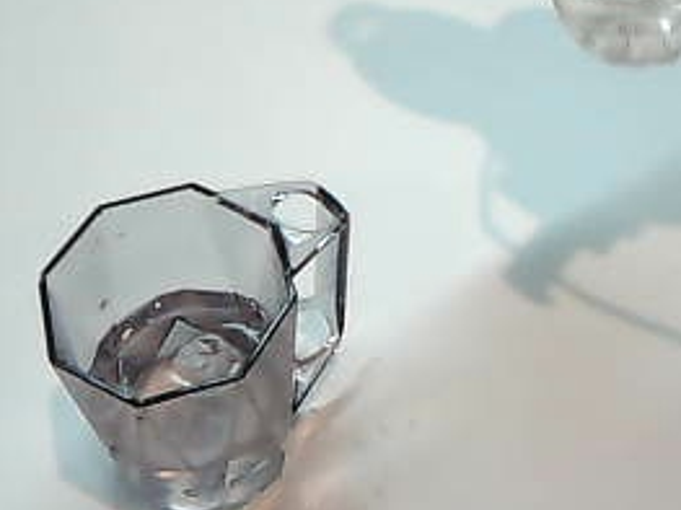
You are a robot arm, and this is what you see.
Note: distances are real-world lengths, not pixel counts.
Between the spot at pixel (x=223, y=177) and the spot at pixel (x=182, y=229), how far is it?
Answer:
roughly 127 mm
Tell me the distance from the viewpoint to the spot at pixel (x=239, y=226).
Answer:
roughly 396 mm
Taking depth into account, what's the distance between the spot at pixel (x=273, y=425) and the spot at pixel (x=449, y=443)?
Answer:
roughly 77 mm
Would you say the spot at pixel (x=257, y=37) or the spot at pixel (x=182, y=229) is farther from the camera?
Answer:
the spot at pixel (x=257, y=37)
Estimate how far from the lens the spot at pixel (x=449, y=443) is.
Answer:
roughly 452 mm
